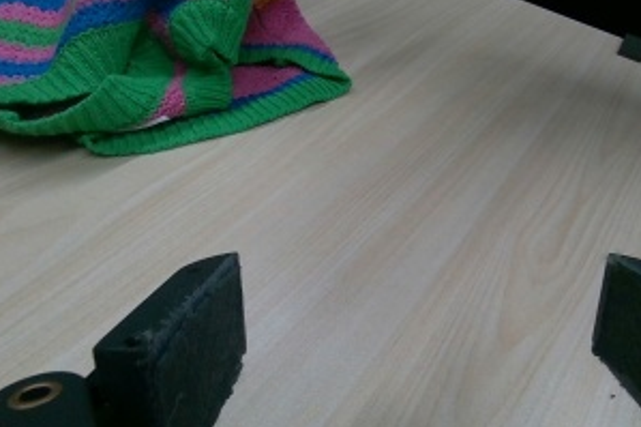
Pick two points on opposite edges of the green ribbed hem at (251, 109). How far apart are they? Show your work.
Actual span ≈ 14.0 cm
Edges: (93, 151), (350, 84)
Span in the image = √((350 − 93)² + (151 − 84)²) = 266 px
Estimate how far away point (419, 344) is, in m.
0.172
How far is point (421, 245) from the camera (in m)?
0.204
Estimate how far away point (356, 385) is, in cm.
15.8
